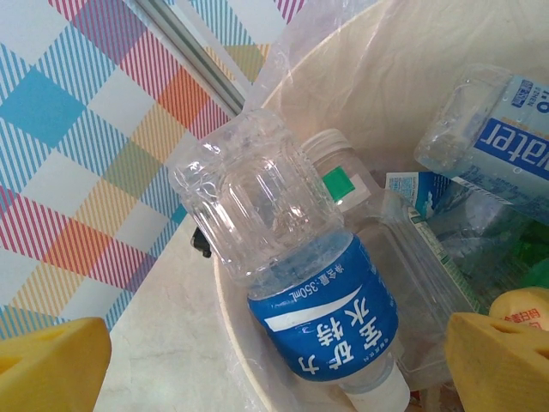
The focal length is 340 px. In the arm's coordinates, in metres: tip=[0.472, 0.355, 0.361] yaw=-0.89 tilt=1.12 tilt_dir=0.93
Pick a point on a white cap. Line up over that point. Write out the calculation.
White cap: pixel (330, 141)
Spot straight below the gripper: (346, 367)
Offset right in the image ~ 0.005 m (measured parallel to the ground, though from here the point appears left of the landing spot)
Offset up in the image ~ 0.140 m
Image right, in the arm's axes = (cos(yaw), sin(yaw)) = (cos(-0.89), sin(-0.89)) = (0.629, -0.777)
Image up, in the arm's axes = (-sin(yaw), cos(yaw)) = (0.777, 0.629)
Move = offset right * image right + offset up * image up = 0.005 * (0.629, -0.777) + 0.140 * (0.777, 0.629) = (0.112, 0.084) m
New position = tip + move = (0.472, 0.355) + (0.112, 0.084) = (0.584, 0.439) m
Distance to move = sqrt(0.112**2 + 0.084**2) = 0.140 m
Already lined up (within 0.02 m)? 0.140 >= 0.02, so no
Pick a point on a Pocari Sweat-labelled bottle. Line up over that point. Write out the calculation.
Pocari Sweat-labelled bottle: pixel (246, 182)
Spot straight below the gripper: (346, 367)
Offset right in the image ~ -0.022 m
Offset up in the image ~ 0.073 m
Image right, in the arm's axes = (cos(yaw), sin(yaw)) = (cos(-0.89), sin(-0.89)) = (0.629, -0.777)
Image up, in the arm's axes = (-sin(yaw), cos(yaw)) = (0.777, 0.629)
Move = offset right * image right + offset up * image up = -0.022 * (0.629, -0.777) + 0.073 * (0.777, 0.629) = (0.043, 0.063) m
New position = tip + move = (0.472, 0.355) + (0.043, 0.063) = (0.515, 0.418) m
Distance to move = sqrt(0.043**2 + 0.063**2) = 0.076 m
Already lined up (within 0.02 m)? 0.076 >= 0.02, so no
